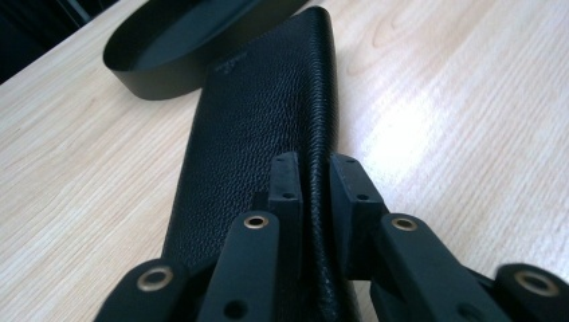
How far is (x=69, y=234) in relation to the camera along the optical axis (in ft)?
0.610

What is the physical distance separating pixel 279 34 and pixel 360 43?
0.056 m

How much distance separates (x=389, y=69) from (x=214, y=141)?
114 millimetres

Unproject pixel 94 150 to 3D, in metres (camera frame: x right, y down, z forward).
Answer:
(-0.153, -0.008, 0.233)

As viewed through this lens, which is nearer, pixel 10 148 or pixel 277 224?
pixel 277 224

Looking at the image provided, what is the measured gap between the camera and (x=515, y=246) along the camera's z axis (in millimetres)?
105

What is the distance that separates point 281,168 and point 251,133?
5.9cm

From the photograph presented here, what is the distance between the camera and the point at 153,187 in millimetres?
186

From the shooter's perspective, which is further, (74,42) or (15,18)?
(15,18)

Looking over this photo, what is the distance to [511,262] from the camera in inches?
4.03

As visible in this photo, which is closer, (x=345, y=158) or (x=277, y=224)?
(x=277, y=224)

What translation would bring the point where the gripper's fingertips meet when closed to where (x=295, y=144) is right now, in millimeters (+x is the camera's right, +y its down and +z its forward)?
(-5, -15, 12)

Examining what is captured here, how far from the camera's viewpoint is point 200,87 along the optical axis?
234 millimetres

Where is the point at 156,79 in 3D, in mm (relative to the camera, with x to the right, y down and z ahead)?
(-99, -63, 224)

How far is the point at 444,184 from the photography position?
12.6 cm

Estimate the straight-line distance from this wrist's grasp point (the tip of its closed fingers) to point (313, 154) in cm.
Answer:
1.0

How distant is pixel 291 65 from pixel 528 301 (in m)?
0.150

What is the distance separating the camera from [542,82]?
13.8 cm

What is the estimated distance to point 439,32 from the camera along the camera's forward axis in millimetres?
181

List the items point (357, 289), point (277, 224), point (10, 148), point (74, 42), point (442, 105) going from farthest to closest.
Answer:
point (74, 42), point (10, 148), point (442, 105), point (357, 289), point (277, 224)

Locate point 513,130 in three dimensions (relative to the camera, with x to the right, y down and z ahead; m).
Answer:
(0.103, -0.014, 0.130)

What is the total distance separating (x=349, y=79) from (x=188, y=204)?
121 mm

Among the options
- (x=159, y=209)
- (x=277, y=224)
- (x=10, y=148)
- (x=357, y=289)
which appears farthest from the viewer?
(x=10, y=148)

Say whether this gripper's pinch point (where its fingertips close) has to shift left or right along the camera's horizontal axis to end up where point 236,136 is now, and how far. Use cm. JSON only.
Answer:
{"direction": "left", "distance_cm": 3.5}

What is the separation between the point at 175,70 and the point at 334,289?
19.7cm

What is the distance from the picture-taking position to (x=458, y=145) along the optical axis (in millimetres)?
134

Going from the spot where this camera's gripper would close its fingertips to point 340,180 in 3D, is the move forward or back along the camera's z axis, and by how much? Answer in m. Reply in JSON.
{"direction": "back", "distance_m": 0.028}
